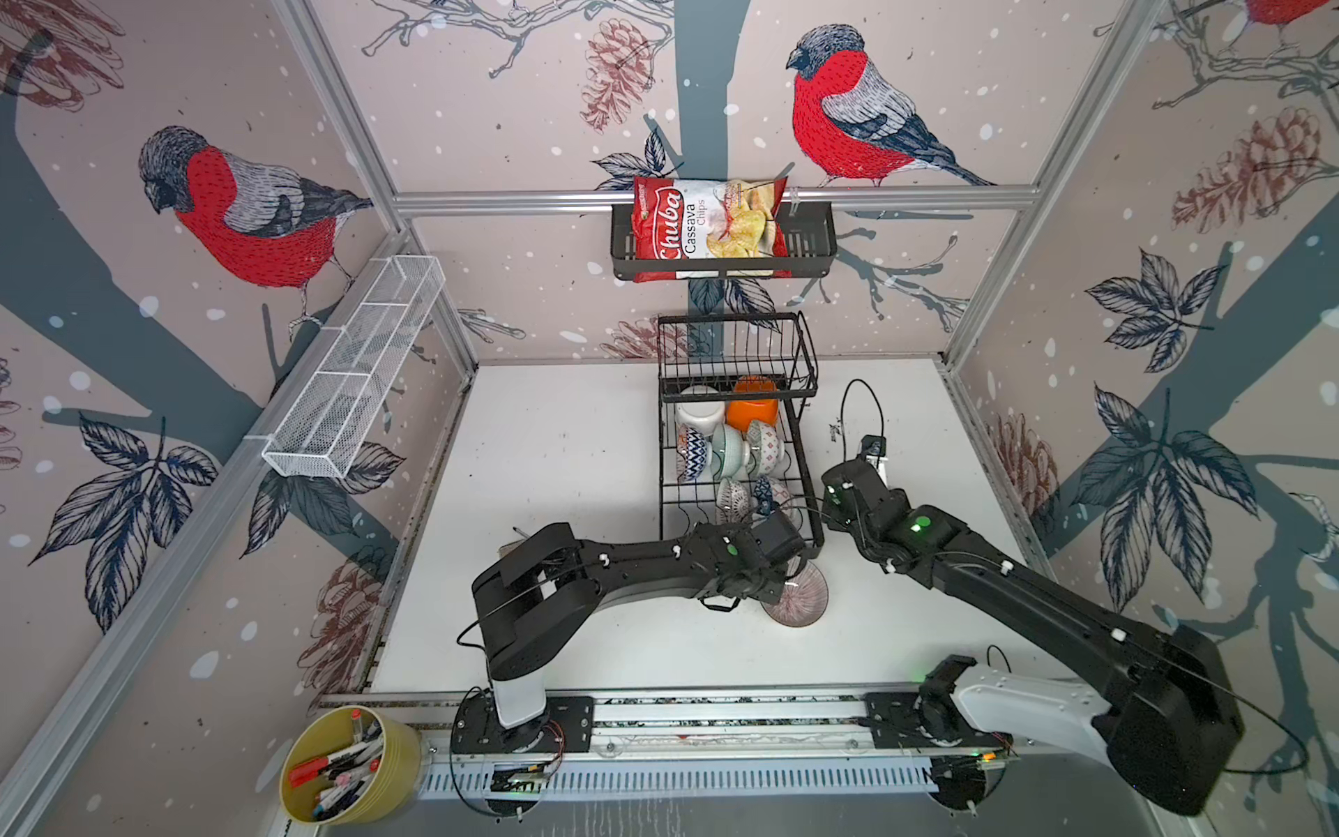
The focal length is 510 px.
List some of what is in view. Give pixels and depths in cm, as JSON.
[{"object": "orange plastic bowl", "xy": [739, 413], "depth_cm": 103.6}, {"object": "white ceramic bowl", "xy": [701, 408], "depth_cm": 104.0}, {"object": "red cassava chips bag", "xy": [673, 220], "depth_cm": 89.6}, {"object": "aluminium base rail", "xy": [750, 742], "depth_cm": 73.5}, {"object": "white wire mesh basket", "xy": [325, 427], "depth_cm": 71.7}]
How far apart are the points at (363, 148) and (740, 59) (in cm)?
64.3
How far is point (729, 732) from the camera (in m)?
0.744
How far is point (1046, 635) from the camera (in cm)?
47.1
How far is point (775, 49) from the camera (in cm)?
80.2
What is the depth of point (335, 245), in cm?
82.9
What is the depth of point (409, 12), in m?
0.747
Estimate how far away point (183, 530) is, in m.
0.558
